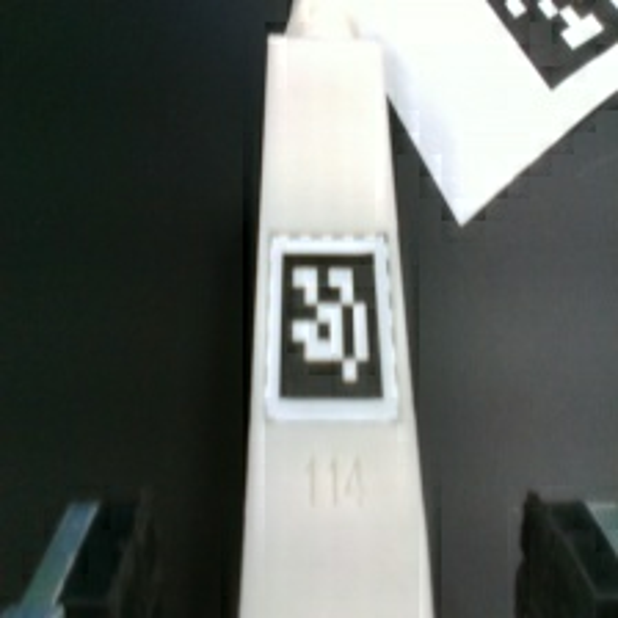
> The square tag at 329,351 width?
Looks like 0.024 m.
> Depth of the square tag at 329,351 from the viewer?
0.086 m, roughly.
